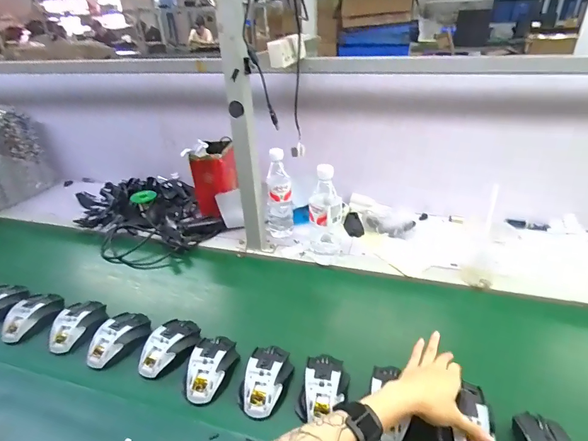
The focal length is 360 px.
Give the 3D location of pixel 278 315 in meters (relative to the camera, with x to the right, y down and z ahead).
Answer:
(-0.037, 0.235, 0.888)

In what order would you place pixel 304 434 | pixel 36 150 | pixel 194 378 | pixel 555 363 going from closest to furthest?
pixel 304 434 < pixel 194 378 < pixel 555 363 < pixel 36 150

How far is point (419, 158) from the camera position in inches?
37.53

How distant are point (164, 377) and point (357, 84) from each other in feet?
2.477

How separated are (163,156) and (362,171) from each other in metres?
0.986

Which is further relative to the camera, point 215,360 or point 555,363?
point 555,363

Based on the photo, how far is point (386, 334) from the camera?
892 millimetres

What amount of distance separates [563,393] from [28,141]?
5.129 feet

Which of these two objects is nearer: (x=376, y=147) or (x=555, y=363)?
(x=555, y=363)

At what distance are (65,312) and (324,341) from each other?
0.564 meters

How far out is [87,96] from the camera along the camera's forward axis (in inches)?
51.83

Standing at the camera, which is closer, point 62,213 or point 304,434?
point 304,434

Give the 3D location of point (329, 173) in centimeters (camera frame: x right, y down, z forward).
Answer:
(7.3, -9.5, 72.4)

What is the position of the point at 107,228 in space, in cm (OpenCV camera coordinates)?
(-52.7, 2.2, 101.4)

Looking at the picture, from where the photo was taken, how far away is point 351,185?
1002 mm

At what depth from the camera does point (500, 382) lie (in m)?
0.778

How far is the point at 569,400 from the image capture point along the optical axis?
27.42 inches

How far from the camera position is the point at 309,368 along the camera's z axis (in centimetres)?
54.5

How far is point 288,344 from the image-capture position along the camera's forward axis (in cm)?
87.8

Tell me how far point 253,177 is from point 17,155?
861 millimetres

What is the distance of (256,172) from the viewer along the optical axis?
30.59 inches

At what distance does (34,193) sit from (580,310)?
1.490 metres

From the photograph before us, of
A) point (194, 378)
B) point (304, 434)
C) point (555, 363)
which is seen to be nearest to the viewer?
point (304, 434)
